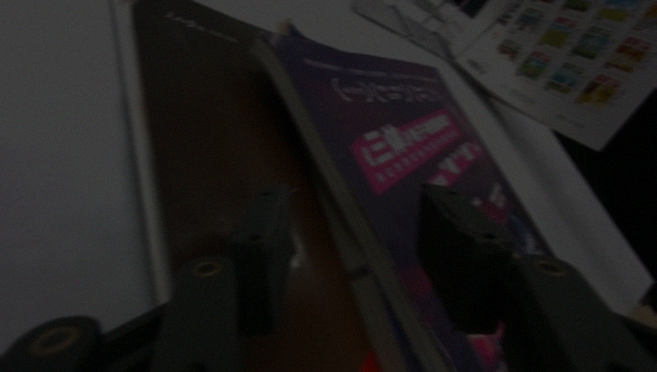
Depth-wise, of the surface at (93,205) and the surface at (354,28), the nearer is the surface at (93,205).
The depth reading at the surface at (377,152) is 15 centimetres.
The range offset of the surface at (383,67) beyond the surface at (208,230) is 10 centimetres.
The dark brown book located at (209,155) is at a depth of 12 centimetres.
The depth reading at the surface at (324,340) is 11 centimetres.
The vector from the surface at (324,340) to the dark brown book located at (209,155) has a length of 7 centimetres.
